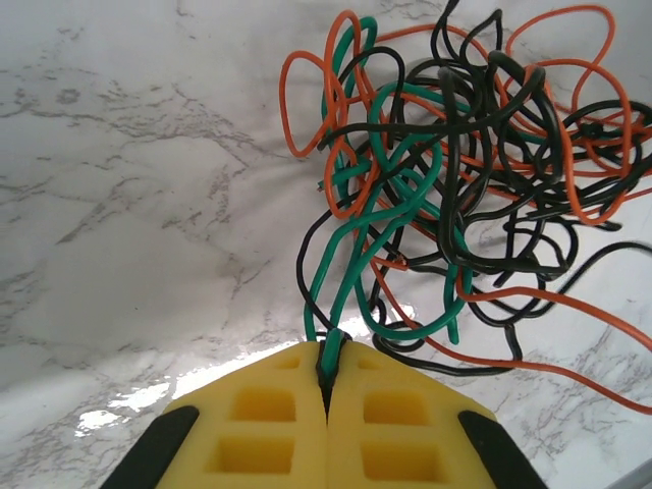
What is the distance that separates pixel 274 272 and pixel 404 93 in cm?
7.7

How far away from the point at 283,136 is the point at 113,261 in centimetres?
6.6

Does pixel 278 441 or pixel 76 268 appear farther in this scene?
pixel 76 268

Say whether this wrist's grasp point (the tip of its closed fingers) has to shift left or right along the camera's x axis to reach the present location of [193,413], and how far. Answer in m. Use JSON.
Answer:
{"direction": "left", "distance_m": 0.022}

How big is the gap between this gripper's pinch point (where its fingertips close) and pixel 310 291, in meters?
0.043

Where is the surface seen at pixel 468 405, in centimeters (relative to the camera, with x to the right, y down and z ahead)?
(2.5, 2.8, 6.8)

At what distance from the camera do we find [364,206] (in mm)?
128

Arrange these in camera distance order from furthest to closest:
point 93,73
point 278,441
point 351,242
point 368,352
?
1. point 351,242
2. point 93,73
3. point 368,352
4. point 278,441

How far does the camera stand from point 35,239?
11.1 centimetres

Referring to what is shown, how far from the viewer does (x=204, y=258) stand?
129mm

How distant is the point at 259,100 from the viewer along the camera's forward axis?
129 mm

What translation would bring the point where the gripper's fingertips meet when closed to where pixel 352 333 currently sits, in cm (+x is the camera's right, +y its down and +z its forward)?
(1.0, 0.5, 5.7)

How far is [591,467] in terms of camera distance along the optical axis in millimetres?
217

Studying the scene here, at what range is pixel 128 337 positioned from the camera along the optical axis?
0.123m

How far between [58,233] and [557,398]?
229 millimetres

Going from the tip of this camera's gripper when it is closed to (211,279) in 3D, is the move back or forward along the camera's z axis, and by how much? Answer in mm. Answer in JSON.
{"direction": "forward", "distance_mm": 35}

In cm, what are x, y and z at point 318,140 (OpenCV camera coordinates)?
(-0.2, -3.5, 13.5)

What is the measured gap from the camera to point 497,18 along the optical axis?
0.520 ft

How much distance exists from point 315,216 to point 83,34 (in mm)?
86

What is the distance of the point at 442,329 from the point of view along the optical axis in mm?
168

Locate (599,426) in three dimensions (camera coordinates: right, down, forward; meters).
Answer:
(0.151, 0.100, 0.216)

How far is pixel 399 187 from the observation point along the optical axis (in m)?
0.125

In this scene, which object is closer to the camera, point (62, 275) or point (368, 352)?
point (368, 352)

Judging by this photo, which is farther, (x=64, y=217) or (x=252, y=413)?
(x=64, y=217)

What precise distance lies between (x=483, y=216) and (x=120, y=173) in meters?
0.133

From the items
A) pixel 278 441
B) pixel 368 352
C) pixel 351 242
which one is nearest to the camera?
pixel 278 441

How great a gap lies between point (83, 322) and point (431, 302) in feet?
0.411
